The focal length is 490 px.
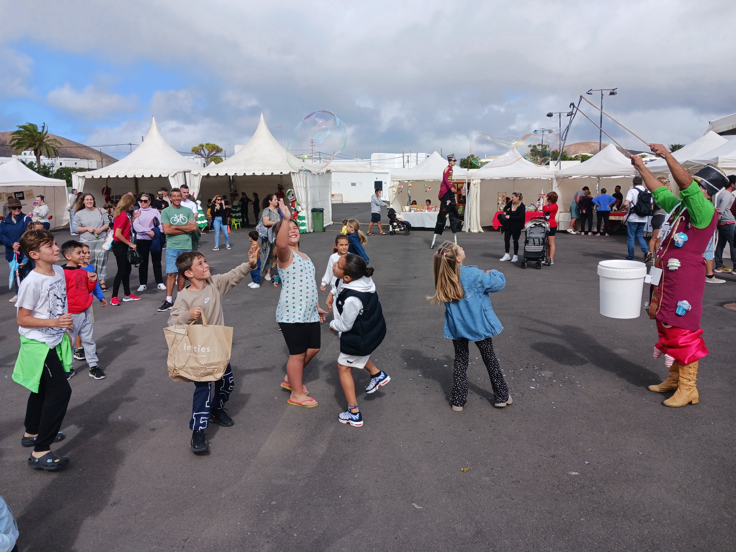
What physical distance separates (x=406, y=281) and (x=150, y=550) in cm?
762

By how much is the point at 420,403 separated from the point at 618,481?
1715 mm

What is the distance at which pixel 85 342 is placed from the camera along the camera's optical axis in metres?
5.18

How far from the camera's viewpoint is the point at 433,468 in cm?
347

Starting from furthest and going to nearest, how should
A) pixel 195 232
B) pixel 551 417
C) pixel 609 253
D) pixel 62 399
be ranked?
pixel 609 253 → pixel 195 232 → pixel 551 417 → pixel 62 399

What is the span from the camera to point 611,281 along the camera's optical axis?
4.89m

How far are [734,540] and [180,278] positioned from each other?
20.6 ft

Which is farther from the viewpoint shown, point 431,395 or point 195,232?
point 195,232

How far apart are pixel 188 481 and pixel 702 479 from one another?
11.2 ft

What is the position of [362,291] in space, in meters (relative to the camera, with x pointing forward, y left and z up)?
(3.86, 0.04, -0.13)

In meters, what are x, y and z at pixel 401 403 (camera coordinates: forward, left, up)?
(4.50, -0.30, -1.17)

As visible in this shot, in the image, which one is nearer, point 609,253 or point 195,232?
point 195,232

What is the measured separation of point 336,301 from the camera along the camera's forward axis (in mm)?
3982

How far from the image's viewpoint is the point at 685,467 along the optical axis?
3.35 metres

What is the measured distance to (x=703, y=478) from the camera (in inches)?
127

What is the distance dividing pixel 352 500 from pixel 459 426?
1267mm

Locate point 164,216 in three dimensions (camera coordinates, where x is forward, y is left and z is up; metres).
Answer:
(7.70, 3.19, 0.94)

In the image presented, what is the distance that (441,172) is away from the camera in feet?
68.2

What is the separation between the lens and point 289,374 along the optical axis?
14.1ft

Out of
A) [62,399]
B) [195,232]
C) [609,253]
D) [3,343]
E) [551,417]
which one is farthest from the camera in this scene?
[609,253]

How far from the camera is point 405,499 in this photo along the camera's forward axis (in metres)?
3.13

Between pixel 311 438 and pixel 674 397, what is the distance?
10.2 feet

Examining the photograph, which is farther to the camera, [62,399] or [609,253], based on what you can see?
[609,253]
